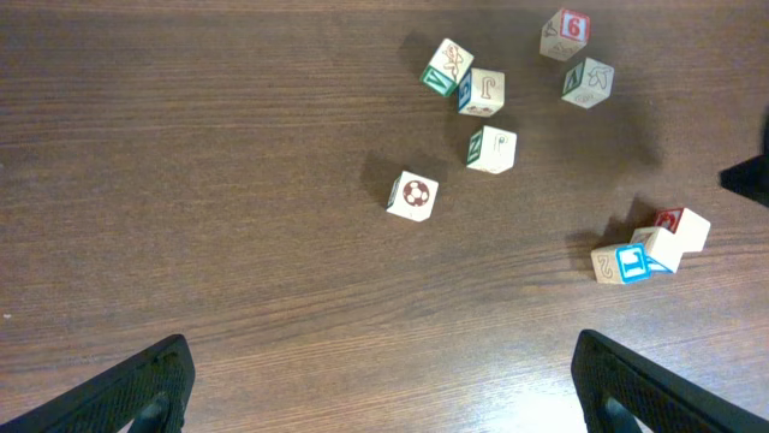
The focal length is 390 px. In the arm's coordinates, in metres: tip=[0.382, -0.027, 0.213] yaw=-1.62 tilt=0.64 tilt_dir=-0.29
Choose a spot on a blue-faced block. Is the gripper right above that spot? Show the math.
Blue-faced block: at (631, 261)
Where the gripper would land: (334, 302)
Error right in the image ≈ 0.251 m
Error up in the image ≈ 0.035 m
Image right, in the arm's axes = (cos(yaw), sin(yaw)) = (cos(-1.62), sin(-1.62)) = (-0.049, -0.999)
Image up, in the arm's axes = (-sin(yaw), cos(yaw)) = (0.999, -0.049)
Move = error right * image right + error up * image up = 0.251 * (-0.049, -0.999) + 0.035 * (0.999, -0.049) = (0.023, -0.252) m
Target = tip + move = (0.382, -0.027) + (0.023, -0.252) = (0.405, -0.279) m
Length of the move = sqrt(0.023^2 + (-0.252)^2) = 0.253 m
Lined up (within 0.02 m)? 0.253 >= 0.02, so no
